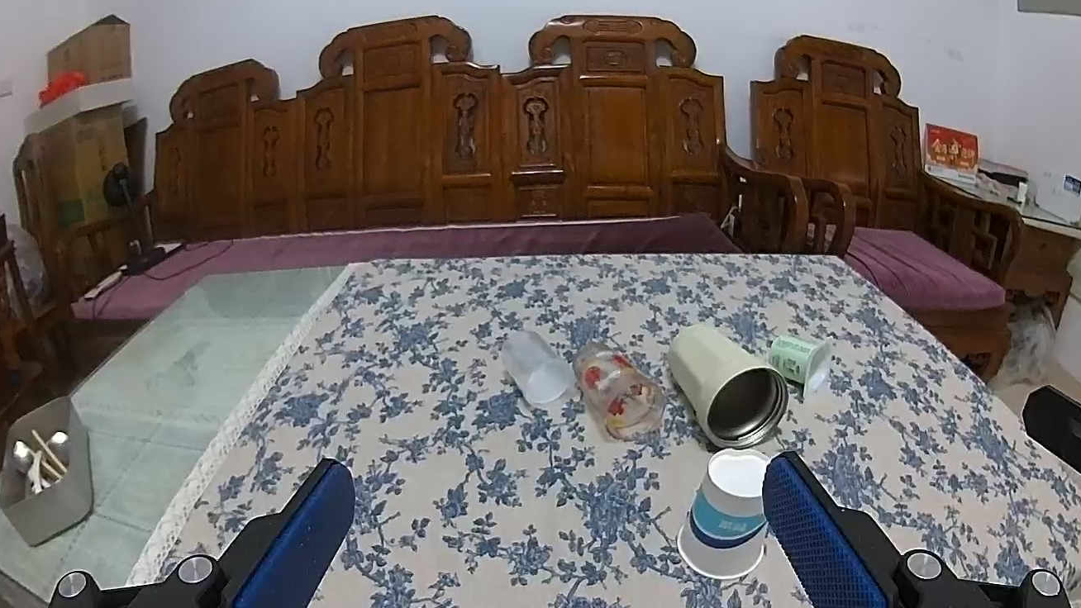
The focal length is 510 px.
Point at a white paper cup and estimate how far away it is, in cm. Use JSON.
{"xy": [723, 536], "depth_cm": 32.1}
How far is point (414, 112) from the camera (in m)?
1.466
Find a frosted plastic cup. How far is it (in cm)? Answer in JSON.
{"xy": [540, 372], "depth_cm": 52.7}
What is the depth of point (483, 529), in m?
0.388
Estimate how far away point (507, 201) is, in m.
1.532
